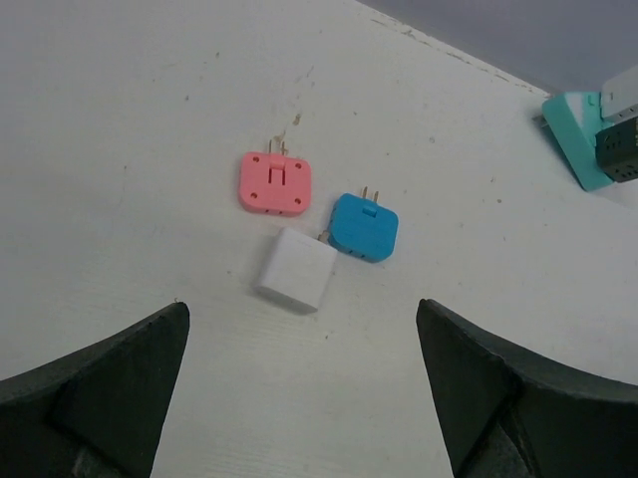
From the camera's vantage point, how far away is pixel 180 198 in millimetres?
333

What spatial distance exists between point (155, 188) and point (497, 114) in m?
0.425

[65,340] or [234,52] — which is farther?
[234,52]

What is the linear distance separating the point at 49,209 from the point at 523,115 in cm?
54.9

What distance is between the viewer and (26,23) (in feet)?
1.092

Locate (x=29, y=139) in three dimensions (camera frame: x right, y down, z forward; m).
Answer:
(-0.236, -0.082, 0.306)

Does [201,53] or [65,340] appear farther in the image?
[201,53]

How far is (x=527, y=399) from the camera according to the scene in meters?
0.071

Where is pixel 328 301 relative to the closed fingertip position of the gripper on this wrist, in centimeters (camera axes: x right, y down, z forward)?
(1.1, 2.9, 20.2)

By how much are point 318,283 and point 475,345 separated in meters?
0.228

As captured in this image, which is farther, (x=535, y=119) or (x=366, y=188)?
(x=535, y=119)

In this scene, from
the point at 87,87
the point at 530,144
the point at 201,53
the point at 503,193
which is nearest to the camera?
the point at 87,87

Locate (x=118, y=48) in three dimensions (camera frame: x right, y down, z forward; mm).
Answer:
(-191, -179, 354)

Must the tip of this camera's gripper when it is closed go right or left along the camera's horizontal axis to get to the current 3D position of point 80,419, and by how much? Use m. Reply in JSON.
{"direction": "left", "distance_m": 0.042}

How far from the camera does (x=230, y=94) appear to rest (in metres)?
0.379

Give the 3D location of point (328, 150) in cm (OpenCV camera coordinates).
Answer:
(0.3, -9.3, 39.7)

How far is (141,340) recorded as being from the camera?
4.19 inches

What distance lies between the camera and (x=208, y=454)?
28.5cm

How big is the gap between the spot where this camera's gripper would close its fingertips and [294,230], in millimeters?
183

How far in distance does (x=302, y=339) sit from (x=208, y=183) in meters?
0.159

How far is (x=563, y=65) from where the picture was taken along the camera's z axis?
53.8 cm

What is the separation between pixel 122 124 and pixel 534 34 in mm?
512

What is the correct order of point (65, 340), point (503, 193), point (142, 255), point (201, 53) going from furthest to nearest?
point (503, 193)
point (201, 53)
point (142, 255)
point (65, 340)

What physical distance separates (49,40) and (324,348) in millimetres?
359

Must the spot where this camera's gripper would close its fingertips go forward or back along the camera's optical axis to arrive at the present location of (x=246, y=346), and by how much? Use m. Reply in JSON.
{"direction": "forward", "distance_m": 0.168}

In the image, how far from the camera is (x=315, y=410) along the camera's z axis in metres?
0.319

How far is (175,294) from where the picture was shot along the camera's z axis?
309 mm
